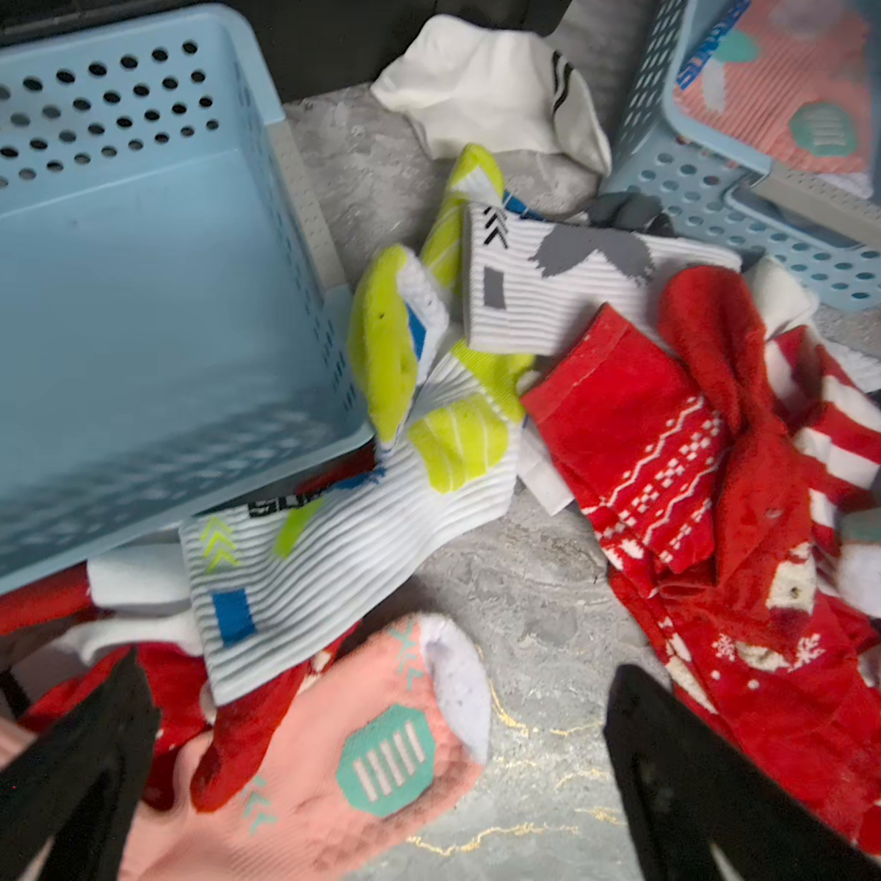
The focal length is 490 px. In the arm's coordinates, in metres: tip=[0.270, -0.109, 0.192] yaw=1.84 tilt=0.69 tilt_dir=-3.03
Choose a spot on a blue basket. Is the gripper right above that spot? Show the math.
Blue basket: at (12, 343)
Going straight down, the gripper lands at: (345, 604)
Error right in the picture ≈ -0.185 m
Error up in the picture ≈ 0.126 m
Picture right, in the arm's axes = (cos(yaw), sin(yaw)) = (cos(1.84), sin(1.84)) = (-0.266, 0.964)
Picture up, in the arm's axes = (-sin(yaw), cos(yaw)) = (-0.964, -0.266)
Move = error right × picture right + error up × picture up = -0.185 × (-0.266, 0.964) + 0.126 × (-0.964, -0.266) = (-0.072, -0.212) m
New position = tip + move = (0.270, -0.109) + (-0.072, -0.212) = (0.198, -0.321) m
Distance to move = √((-0.072)² + (-0.212)²) = 0.224 m
Lined up (within 0.02 m)? 0.224 ≥ 0.02, so no
